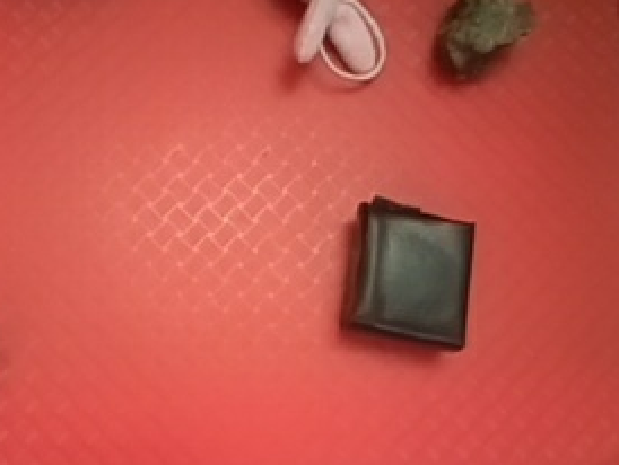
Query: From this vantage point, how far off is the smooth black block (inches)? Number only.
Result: 11.8
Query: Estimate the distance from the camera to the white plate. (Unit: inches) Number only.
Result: Not visible
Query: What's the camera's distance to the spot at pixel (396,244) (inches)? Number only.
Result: 11.8
